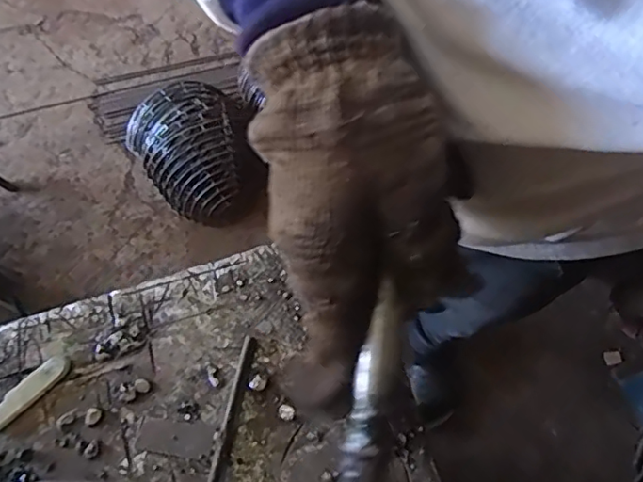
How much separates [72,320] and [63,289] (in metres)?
1.123

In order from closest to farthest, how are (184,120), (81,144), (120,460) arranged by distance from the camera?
(120,460), (184,120), (81,144)

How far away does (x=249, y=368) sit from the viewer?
295mm

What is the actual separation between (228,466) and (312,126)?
0.572 feet

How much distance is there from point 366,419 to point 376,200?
0.095 metres

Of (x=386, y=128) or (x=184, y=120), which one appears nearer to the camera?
(x=386, y=128)

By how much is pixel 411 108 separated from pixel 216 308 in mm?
162

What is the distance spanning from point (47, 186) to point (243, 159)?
21.18 inches

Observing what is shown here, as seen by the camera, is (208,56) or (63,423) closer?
(63,423)

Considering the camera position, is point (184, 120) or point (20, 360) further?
point (184, 120)

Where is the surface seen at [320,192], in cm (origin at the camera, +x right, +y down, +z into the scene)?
(0.1, -1.9, 21.4)

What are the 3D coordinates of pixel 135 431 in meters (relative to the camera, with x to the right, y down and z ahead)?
(-0.094, 0.098, 0.293)

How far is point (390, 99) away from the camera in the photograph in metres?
0.213

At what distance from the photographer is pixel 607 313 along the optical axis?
115.0 cm

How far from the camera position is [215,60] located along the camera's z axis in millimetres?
1611

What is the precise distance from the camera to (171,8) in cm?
169.8

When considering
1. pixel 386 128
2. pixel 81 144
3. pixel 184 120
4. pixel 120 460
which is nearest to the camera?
pixel 386 128

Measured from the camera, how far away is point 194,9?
1.669 metres

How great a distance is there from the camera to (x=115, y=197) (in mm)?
1431

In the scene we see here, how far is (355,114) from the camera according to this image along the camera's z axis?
0.686 feet

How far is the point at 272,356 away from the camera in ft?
0.976

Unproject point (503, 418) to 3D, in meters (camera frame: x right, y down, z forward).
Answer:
(0.374, 0.362, 1.090)

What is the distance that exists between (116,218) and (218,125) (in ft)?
1.136
